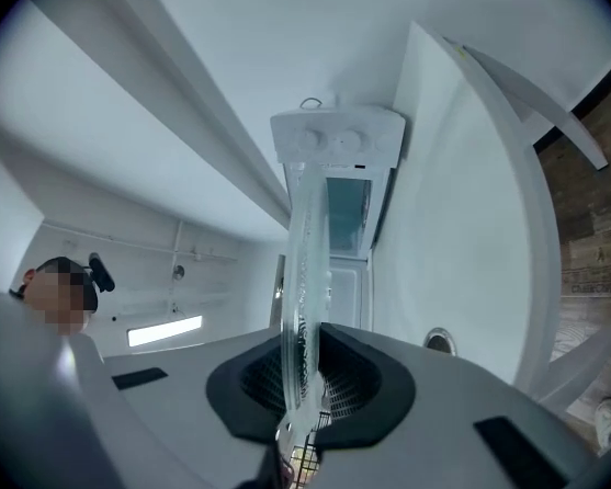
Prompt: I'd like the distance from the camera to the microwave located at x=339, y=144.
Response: 0.27 m

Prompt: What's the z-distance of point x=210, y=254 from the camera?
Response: 2.89 m

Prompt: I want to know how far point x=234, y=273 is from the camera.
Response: 3.68 m

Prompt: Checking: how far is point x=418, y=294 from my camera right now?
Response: 0.19 m

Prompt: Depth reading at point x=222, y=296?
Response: 3.47 m

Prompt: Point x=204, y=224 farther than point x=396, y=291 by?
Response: 1.92 m

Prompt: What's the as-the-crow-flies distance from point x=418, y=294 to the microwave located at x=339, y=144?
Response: 0.28 m

